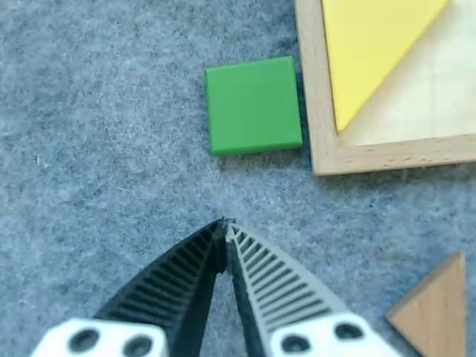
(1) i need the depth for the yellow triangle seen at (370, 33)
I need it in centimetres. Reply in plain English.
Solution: Seen from the camera, the yellow triangle seen at (370, 33) lies at a depth of 12.1 centimetres.
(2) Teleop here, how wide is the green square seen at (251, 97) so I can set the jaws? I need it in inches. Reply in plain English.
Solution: The physical width of the green square seen at (251, 97) comes out to 1.3 inches.
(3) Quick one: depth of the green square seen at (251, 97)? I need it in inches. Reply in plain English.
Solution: Relative to the camera, the green square seen at (251, 97) sits at a depth of 4.9 inches.
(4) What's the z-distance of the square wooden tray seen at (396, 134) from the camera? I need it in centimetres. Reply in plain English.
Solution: The square wooden tray seen at (396, 134) appears at a camera distance of 12.4 centimetres.
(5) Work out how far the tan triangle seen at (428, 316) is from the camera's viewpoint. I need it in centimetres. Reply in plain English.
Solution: The distance between the lens and the tan triangle seen at (428, 316) is 11.3 centimetres.
